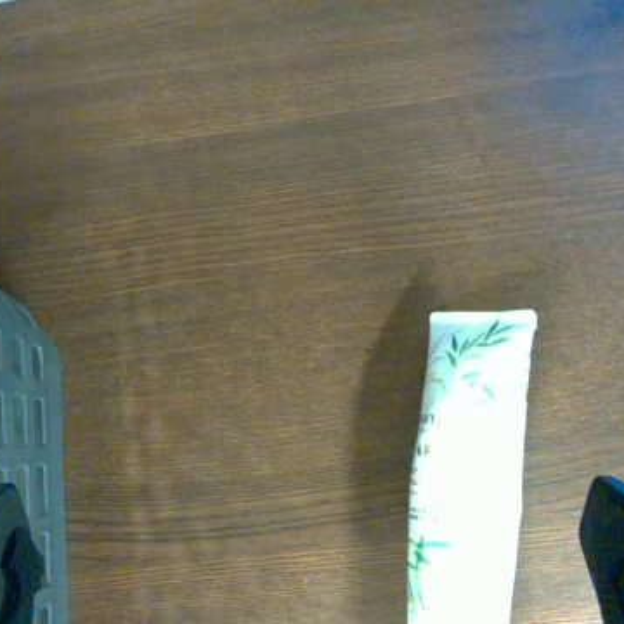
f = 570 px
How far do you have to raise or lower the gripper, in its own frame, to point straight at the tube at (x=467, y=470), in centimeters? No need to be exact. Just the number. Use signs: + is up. -13
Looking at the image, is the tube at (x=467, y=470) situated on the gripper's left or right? right
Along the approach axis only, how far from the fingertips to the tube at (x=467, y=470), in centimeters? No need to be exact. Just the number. 16
